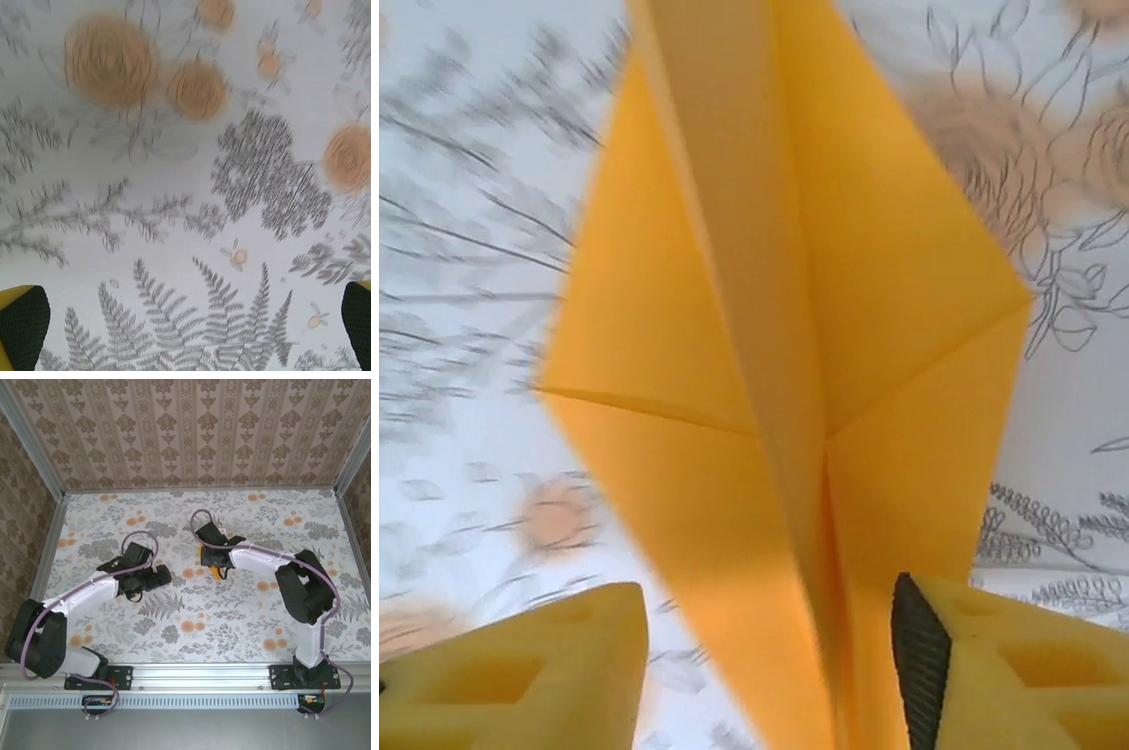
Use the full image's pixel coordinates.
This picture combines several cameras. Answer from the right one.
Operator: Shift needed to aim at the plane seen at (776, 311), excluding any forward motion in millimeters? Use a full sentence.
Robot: In its own frame, the gripper should go toward the plane seen at (776, 311) by 1 millimetre right and 35 millimetres up.
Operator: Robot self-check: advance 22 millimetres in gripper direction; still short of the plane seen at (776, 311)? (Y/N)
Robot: Y
